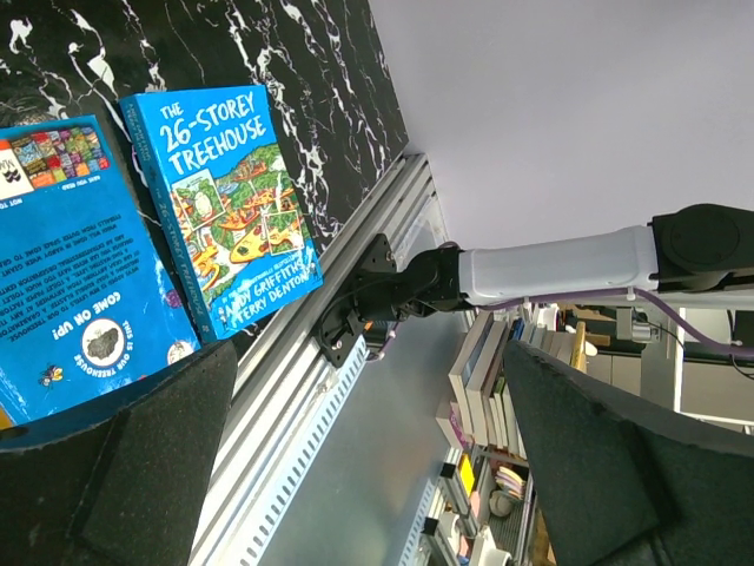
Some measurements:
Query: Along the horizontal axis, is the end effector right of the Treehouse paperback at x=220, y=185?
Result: Yes.
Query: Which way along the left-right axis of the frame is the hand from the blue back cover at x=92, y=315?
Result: Right.
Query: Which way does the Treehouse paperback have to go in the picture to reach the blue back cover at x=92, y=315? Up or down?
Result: Down.
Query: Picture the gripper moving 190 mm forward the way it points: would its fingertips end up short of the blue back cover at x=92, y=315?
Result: No.
